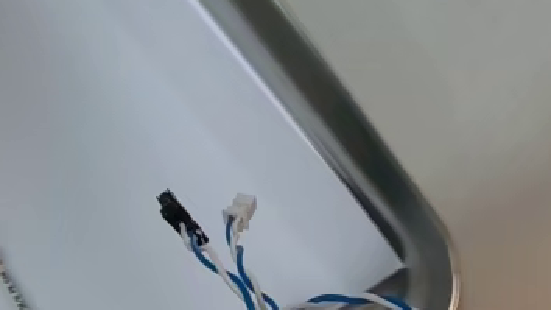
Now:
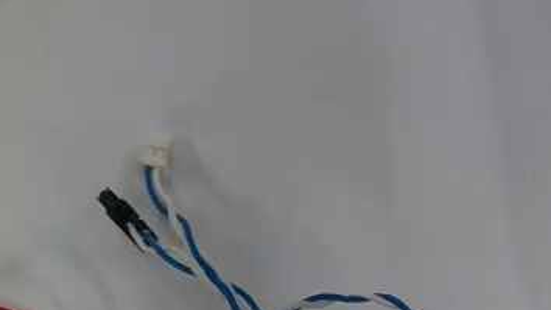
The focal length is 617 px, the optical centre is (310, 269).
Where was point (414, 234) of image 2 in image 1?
[80, 60]
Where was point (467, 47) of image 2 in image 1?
out of view
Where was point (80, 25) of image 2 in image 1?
out of view
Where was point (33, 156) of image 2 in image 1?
out of view
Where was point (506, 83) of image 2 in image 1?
out of view
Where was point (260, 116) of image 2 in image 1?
out of view
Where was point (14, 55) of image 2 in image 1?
out of view
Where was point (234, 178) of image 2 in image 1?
out of view
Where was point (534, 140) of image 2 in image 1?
out of view
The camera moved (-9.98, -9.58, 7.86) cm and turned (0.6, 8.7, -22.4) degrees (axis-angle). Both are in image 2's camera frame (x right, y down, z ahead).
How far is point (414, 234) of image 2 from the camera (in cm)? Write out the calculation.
In image 1: (80, 60)
Lens distortion: small
Corrected for the turn = (80, 60) rotated by (-0.6, -8.7, 22.4) degrees = (75, -40)
Shift in x = 75 - 414 = -339 px
Pixels from centre = 75 - 310 = -235 px
Depth = (focal length × move right - pixels from centre × move ahead) / shift = (617 × (-9.98) - (-235) × 7.86) / (-339) = (-6157.66 - (-1847.1)) / (-339) = -4310.56 / (-339) = 12.7 cm
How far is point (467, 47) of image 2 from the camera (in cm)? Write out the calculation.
In image 1: out of view, so can't triangulate
Estimated depth ≈ 11.6 cm
